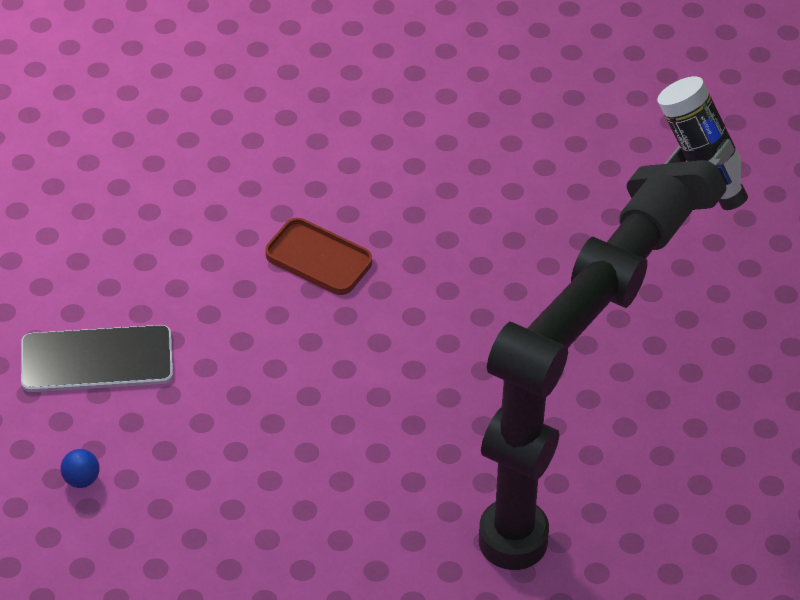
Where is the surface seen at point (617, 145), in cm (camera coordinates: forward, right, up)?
(313.6, 24.8, 17.6)

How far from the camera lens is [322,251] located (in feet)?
9.924

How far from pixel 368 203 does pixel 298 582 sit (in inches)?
20.23

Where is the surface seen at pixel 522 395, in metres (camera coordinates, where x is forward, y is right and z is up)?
(2.565, 0.114, -0.089)

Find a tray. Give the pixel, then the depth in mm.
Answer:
[319, 256], 3020 mm

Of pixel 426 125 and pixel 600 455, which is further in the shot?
pixel 426 125

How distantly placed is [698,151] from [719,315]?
0.234 meters

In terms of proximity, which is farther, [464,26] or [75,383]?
[464,26]

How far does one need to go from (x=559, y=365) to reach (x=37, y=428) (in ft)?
2.025

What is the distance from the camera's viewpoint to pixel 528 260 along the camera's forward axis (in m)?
3.023

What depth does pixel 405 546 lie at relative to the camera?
9.108 feet

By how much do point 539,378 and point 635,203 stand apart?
29.8 centimetres

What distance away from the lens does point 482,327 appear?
296.1 cm

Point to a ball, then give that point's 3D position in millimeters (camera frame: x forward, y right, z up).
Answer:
(80, 468), at (2791, -324, -171)

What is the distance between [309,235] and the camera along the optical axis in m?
3.040

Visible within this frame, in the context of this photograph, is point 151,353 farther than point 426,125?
No

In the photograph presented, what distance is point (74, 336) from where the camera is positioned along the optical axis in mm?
2937

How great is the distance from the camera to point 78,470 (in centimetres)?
279.1

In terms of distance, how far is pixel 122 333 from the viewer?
2941 millimetres
